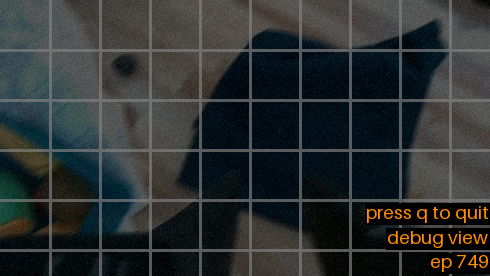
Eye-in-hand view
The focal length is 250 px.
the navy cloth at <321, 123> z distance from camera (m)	0.26
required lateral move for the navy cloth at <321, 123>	right
